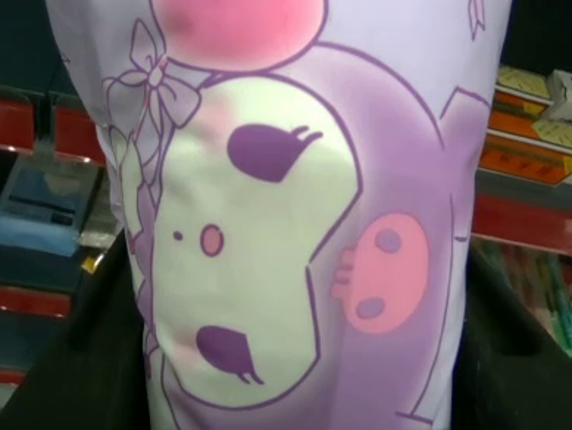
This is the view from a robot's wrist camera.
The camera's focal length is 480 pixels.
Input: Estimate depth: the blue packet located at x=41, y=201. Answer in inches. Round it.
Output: 27 in
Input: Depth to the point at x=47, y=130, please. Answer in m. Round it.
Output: 0.34 m
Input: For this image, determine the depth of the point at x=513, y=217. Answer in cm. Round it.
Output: 42 cm
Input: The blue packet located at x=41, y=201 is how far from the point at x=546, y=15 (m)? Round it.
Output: 0.69 m
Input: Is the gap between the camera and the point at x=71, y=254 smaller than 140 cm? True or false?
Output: true
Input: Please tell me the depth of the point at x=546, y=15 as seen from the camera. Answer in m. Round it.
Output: 0.58 m
